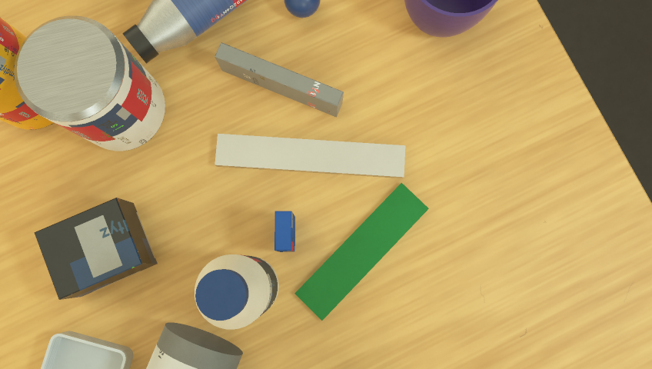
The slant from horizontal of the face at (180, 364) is 9°.
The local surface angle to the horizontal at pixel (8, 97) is 90°.
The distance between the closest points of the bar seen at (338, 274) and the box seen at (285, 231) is 2.3 cm.
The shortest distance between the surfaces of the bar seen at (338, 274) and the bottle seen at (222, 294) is 1.3 cm.
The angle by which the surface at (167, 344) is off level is 39°.
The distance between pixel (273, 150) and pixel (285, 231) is 8.4 cm.
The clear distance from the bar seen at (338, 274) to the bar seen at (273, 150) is 0.4 cm.
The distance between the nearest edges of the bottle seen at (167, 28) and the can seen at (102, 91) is 0.5 cm.
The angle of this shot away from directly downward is 8°.
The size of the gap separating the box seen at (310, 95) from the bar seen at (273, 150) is 2.2 cm.
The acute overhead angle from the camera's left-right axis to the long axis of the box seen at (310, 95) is 23°.
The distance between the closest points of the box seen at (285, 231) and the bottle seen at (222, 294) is 1.3 cm.
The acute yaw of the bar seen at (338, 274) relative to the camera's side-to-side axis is 46°.
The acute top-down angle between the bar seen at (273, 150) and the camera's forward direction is 88°.
